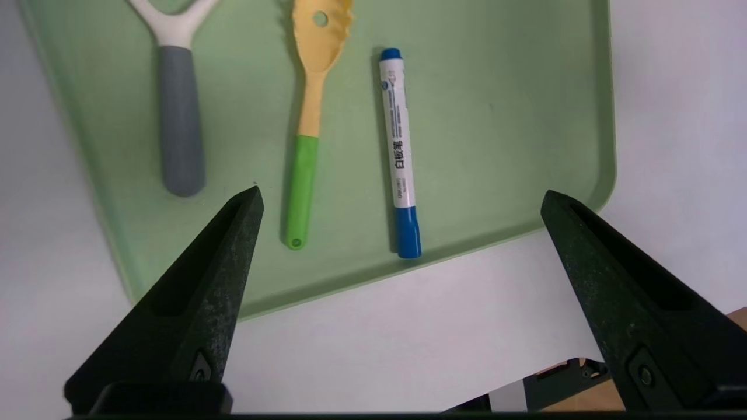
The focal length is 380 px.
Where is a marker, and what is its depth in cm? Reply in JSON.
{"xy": [393, 63], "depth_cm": 24.6}
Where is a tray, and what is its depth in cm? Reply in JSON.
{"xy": [506, 57], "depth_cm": 28.7}
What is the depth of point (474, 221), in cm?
30.0
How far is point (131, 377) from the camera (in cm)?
6.2
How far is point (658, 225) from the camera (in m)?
0.36
